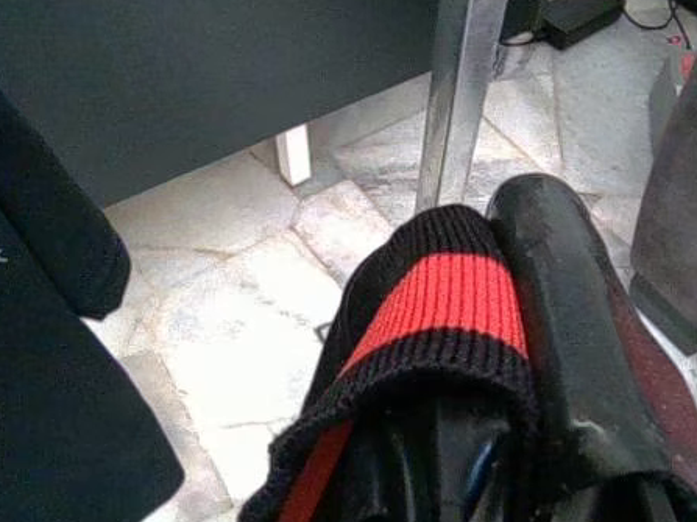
[request] dist pixel (382, 116) to pixel (490, 273) in inches? Tell me briefly.
[reply] ~41.0 inches
[request] Straight-line distance, pixel (551, 141) to pixel (523, 88) in inches? Tell me briefly.
[reply] Somewhere around 5.3 inches.
[request] I'd like to know the distance between pixel (175, 239) and pixel (144, 183). (in inches) Tell me briefly.
[reply] It comes to 9.6 inches.
[request] Tell me the distance from the camera to pixel (523, 88). (in inches) Tell me briefly.
[reply] 43.5 inches, roughly.
[request] Pixel (551, 141) — depth in inches? Tell me briefly.
[reply] I'd estimate 40.7 inches.
[request] What's the distance from my viewpoint to pixel (144, 183) in inches? Tell me briefly.
[reply] It's roughly 28.0 inches from the lens.
[request] Need depth of pixel (175, 239) from the camera. (in inches) Tell me briefly.
[reply] Looks like 37.2 inches.
